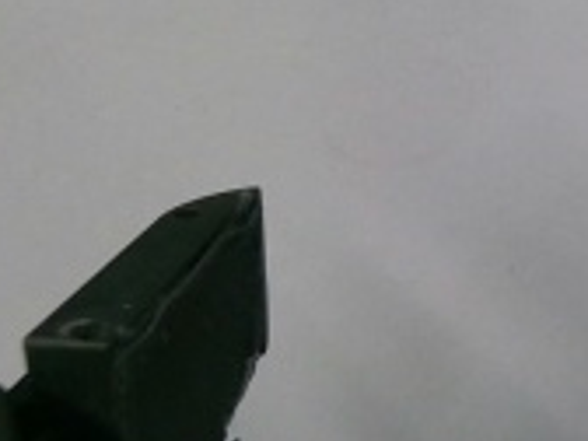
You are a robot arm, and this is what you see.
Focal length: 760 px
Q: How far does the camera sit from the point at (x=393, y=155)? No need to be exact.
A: about 0.18m
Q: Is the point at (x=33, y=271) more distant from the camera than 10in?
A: no
